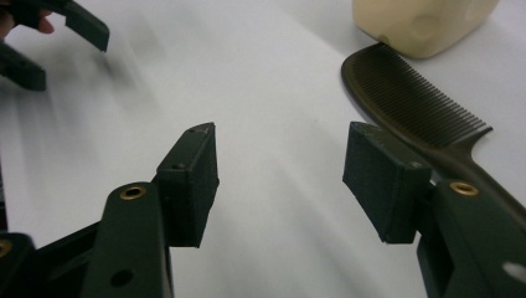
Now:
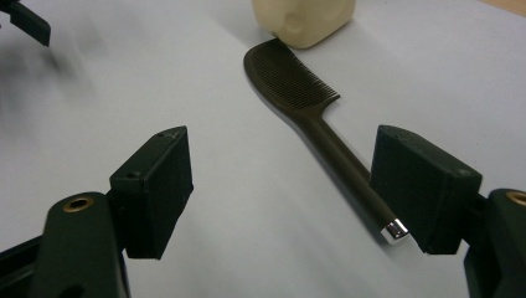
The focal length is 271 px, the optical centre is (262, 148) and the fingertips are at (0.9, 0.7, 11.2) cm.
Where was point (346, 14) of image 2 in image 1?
[485, 13]
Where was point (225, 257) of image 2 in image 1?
out of view
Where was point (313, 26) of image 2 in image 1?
[447, 30]
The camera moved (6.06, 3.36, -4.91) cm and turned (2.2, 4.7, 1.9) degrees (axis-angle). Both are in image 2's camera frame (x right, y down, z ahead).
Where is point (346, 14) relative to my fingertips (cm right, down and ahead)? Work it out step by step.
In image 1: (485, 13)
Lens distortion: small
Without the rotation = (485, 13) rotated by (-2.2, -4.7, -1.9) degrees = (443, 27)
Shift in x = 443 − 346 = 97 px
Pixels from centre = 443 − 262 = 181 px
Depth = (focal length × move right − pixels from centre × move ahead) ÷ shift = (271 × 6.06 − 181 × (-4.91)) ÷ 97 = (1642.26 − (-888.71)) ÷ 97 = 2530.97 ÷ 97 = 26.1 cm
Right of the camera ≈ 8.2 cm
Down from the camera ≈ -13.1 cm
Offset = (right, down, depth) − fingertips = (8.2, -13.1, 26.1) − (0.9, 0.7, 11.2) = (7.3, -13.8, 14.9) cm
Would the fingertips close on that exact spot? no
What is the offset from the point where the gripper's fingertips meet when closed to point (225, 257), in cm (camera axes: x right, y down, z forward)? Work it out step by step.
In image 1: out of view, so can't triangulate
Depth ≈ 17.9 cm
Right of the camera = (x − centre x) × depth ÷ focal length = (225 − 262) × 17.9 ÷ 271 = -2.4 cm
Down from the camera = (y − centre y) × depth ÷ focal length = (257 − 148) × 17.9 ÷ 271 = 7.2 cm
Offset = (right, down, depth) − fingertips = (-2.4, 7.2, 17.9) − (0.9, 0.7, 11.2) = (-3.3, 6.5, 6.7) cm
Would the fingertips close on that exact spot? no
